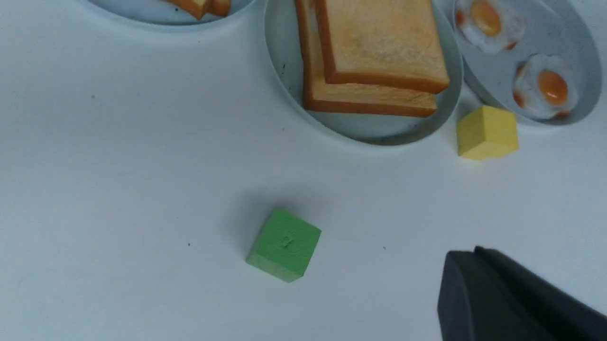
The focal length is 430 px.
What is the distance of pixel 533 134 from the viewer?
426mm

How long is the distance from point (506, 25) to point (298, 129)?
0.268 m

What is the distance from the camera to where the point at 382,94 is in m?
0.356

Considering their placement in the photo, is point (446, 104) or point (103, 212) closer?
point (103, 212)

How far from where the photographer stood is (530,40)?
46.5 cm

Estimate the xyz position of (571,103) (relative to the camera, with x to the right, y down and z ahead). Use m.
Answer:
(0.276, -0.075, 0.446)

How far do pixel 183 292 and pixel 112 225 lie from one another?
6.3cm

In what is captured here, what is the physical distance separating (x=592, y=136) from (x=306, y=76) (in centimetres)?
32.4

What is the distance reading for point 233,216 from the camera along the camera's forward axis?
302 mm

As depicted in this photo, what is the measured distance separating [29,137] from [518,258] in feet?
1.264

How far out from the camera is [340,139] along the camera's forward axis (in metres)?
0.336

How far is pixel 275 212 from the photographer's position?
27.7 centimetres

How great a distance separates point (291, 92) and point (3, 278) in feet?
0.751

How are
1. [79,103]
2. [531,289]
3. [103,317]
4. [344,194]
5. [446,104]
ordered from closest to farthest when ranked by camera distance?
[531,289]
[103,317]
[79,103]
[344,194]
[446,104]

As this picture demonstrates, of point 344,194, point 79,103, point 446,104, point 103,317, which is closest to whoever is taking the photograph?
point 103,317

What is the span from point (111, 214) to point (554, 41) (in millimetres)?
481

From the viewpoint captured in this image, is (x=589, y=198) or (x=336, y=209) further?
(x=589, y=198)

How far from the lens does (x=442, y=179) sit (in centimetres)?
37.2

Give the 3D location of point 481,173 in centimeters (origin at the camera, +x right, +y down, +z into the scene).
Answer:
(15.8, -0.2, 38.8)

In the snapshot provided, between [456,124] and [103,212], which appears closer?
[103,212]

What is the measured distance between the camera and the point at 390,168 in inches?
14.09

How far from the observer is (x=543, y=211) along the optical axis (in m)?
0.398

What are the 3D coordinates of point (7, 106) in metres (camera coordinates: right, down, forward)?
(-0.192, -0.045, 0.277)
